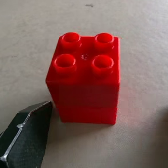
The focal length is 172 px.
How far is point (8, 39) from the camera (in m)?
0.145
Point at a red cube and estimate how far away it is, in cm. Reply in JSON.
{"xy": [85, 81], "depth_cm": 7.4}
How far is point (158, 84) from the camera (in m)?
0.111
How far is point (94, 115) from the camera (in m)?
0.088
